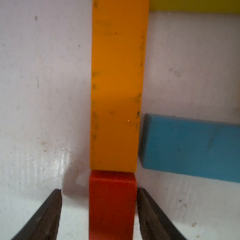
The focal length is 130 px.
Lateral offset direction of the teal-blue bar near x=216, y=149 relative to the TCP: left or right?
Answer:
right
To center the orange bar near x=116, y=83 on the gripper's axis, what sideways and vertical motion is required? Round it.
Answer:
right by 1 centimeter, then up by 7 centimeters
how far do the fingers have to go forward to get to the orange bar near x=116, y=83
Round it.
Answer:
1 centimeter
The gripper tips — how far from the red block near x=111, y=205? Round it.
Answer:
1 centimeter
